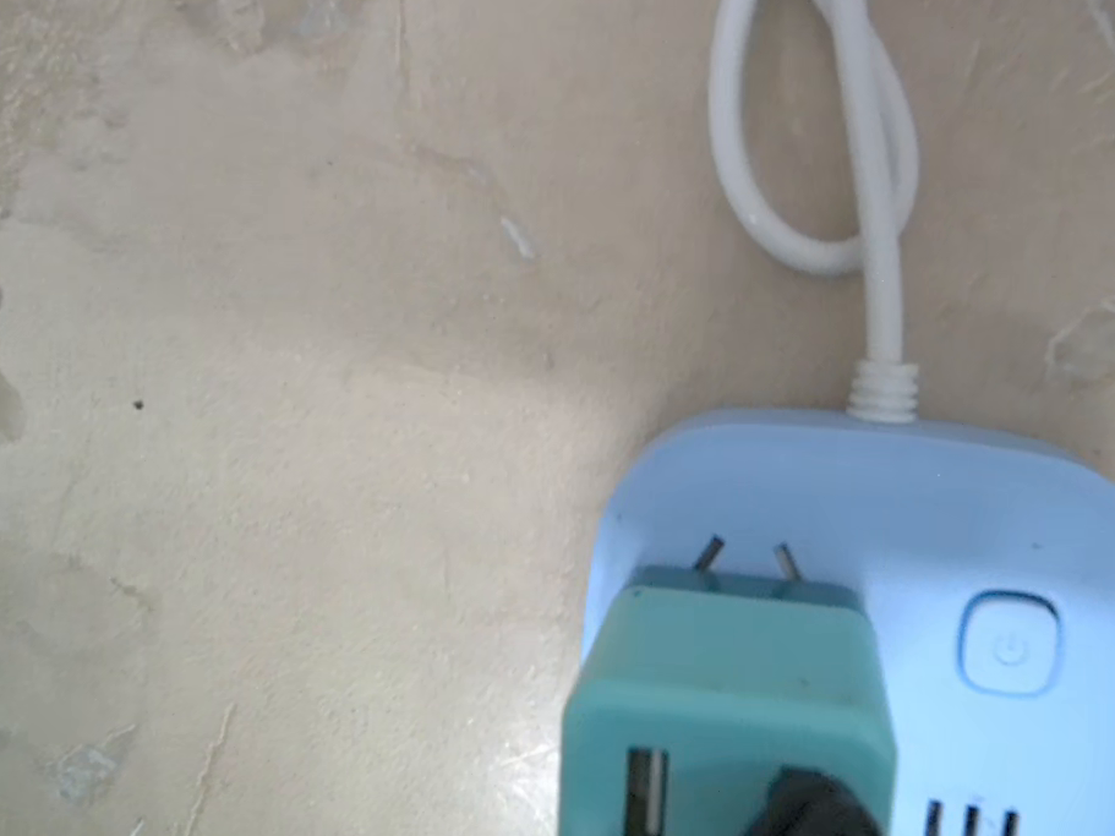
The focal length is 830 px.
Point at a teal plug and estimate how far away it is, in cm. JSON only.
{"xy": [731, 676], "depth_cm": 10.2}
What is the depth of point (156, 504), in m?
0.18
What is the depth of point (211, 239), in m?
0.17
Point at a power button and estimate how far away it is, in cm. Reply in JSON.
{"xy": [1007, 645], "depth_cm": 13.5}
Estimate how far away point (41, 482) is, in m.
0.19
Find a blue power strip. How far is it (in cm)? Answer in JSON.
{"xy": [1000, 558], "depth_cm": 13.5}
